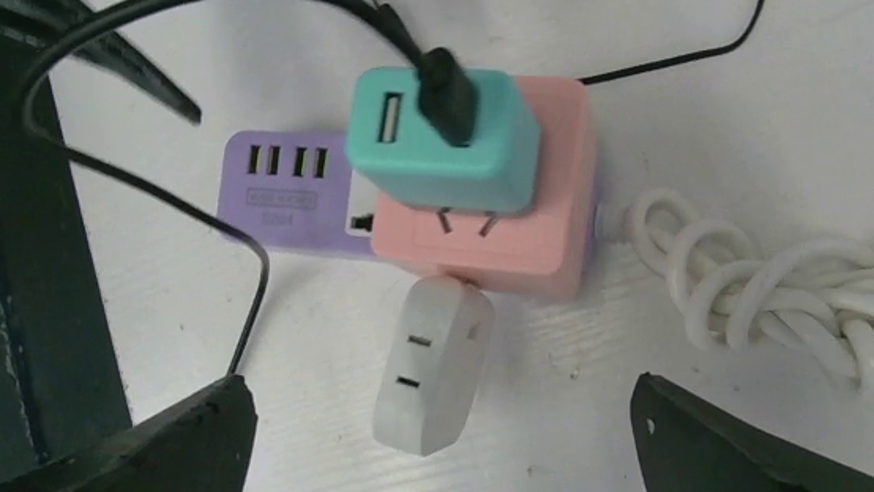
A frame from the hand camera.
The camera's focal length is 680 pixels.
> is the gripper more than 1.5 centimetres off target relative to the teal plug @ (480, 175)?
yes
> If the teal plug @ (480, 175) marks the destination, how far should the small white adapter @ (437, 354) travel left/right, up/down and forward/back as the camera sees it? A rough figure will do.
right: 1 centimetre, up: 4 centimetres and back: 5 centimetres
